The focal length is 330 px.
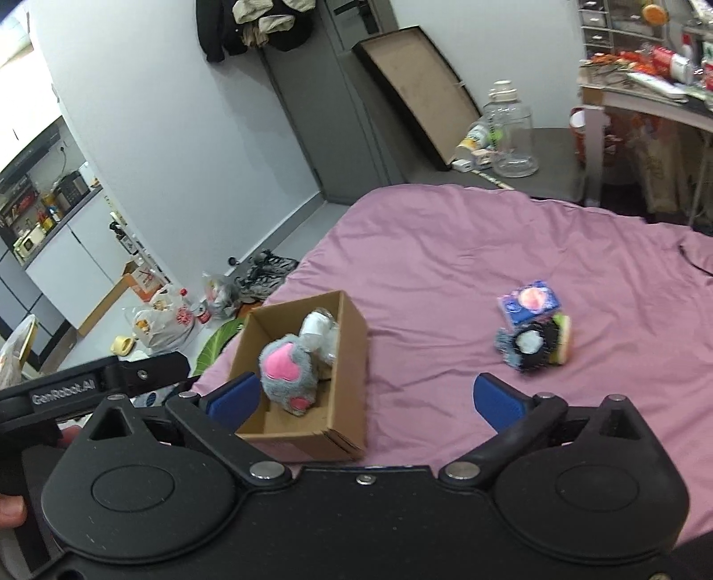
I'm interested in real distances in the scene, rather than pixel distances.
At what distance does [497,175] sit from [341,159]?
103.7 cm

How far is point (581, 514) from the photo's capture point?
3.8 centimetres

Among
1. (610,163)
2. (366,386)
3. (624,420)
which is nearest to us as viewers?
(624,420)

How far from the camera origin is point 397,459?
0.338m

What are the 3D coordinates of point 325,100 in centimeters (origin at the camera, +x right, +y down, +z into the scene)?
(-18.2, -87.8, 133.0)

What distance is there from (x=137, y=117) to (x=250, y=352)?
1.233m

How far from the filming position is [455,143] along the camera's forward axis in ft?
2.822

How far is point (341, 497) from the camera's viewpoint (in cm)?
5.1

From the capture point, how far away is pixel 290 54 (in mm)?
1206

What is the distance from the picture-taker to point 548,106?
2.646 ft

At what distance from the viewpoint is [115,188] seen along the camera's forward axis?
1.013 metres

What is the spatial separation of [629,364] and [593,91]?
42.4 cm

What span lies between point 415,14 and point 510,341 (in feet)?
3.509

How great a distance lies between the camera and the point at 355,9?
878mm

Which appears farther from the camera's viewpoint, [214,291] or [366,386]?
[214,291]

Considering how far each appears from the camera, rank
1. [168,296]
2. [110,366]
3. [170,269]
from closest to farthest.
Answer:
1. [110,366]
2. [170,269]
3. [168,296]

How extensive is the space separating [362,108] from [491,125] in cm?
76.3

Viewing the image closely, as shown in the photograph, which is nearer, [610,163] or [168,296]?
[610,163]

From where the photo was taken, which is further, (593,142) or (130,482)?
(593,142)

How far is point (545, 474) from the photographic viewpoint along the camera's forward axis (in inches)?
1.98

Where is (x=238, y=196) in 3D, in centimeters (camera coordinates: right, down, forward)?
(-61.5, -47.0, 148.0)

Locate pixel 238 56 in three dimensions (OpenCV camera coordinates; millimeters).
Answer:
(-609, -1130, 1208)

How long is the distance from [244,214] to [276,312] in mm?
1237
